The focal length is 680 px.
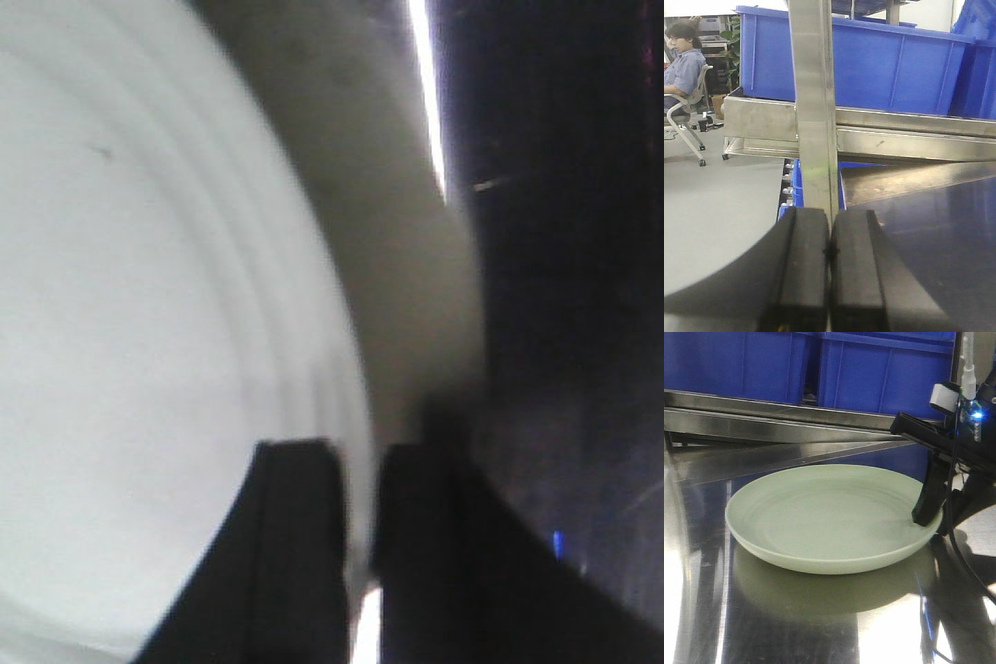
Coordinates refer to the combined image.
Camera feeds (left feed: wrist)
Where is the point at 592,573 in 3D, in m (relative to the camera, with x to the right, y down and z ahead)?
(0.046, 0.043, 0.123)

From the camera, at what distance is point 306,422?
12.6cm

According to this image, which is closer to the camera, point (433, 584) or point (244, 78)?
point (433, 584)

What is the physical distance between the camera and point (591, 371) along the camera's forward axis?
4.31 inches

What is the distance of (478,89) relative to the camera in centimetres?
10.1

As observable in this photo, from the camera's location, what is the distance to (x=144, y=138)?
120mm

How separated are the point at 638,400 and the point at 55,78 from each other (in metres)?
0.12

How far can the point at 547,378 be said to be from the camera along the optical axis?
0.11 m

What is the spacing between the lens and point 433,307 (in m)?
0.13

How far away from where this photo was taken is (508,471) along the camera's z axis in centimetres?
12.2

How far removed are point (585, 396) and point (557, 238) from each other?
0.088 ft

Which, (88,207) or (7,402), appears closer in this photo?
(88,207)

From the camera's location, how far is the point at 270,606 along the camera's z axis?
76 mm

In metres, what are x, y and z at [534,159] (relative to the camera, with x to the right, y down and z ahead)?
(0.030, -0.026, 0.101)

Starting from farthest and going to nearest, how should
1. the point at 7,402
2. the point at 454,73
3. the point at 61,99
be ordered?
the point at 7,402 → the point at 61,99 → the point at 454,73

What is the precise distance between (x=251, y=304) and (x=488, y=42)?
5.9 cm

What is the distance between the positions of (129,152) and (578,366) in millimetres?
87

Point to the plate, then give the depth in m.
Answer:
[92,304], 0.142 m
